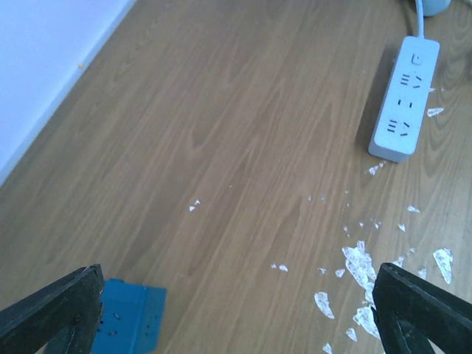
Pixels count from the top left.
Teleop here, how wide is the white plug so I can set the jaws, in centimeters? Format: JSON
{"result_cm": 4.4}

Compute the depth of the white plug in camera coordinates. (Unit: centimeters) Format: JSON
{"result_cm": 31.7}

